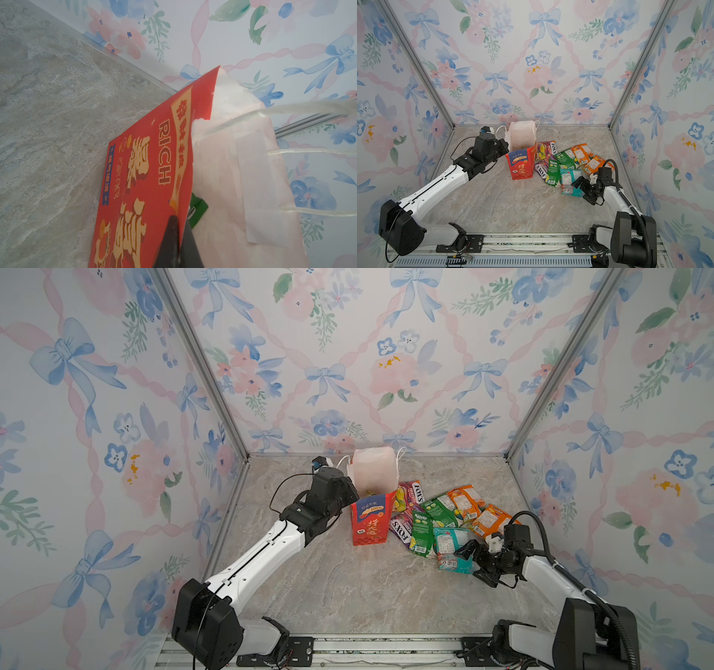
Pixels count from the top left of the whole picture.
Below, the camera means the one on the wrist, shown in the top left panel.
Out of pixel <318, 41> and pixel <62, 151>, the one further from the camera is pixel <318, 41>.
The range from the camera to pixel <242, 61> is 45.4 centimeters.
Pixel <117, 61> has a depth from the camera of 41.9 centimeters.
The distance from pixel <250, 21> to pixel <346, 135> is 56.6 centimeters.
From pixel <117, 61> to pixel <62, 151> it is 26.3 centimeters.
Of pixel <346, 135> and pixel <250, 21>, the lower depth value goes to pixel <250, 21>.
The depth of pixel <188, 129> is 9.4 centimeters.
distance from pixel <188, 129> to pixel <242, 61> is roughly 45.2 centimeters
